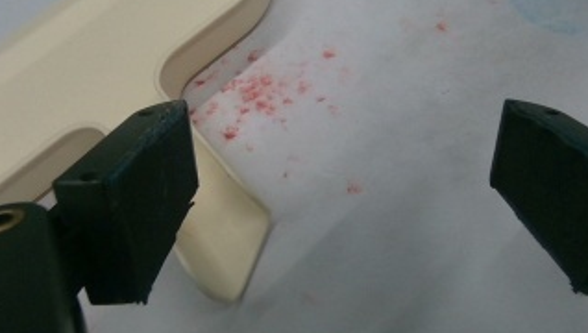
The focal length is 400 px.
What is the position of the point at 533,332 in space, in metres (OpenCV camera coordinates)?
(0.066, 0.045, 0.106)

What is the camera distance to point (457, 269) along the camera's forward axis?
0.385 feet

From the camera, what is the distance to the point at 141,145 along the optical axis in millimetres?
82

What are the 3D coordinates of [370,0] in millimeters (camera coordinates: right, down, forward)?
(33, -70, 166)

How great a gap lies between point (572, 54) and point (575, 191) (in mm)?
93

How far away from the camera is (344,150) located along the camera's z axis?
0.141 meters

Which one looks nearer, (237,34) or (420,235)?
(420,235)

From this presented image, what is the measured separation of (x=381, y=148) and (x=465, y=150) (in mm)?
28

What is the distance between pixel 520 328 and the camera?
0.353 ft

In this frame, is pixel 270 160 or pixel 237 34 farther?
pixel 237 34

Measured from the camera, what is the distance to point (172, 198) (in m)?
0.094

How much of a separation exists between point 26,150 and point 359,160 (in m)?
0.140

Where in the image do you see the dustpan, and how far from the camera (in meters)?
(89, 74), 0.187 meters

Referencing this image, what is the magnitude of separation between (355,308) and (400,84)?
80 mm

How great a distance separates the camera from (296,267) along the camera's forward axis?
129mm

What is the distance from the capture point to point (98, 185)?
0.230 feet

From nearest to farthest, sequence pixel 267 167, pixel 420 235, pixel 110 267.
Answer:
pixel 110 267
pixel 420 235
pixel 267 167

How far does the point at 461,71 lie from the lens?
0.142 meters
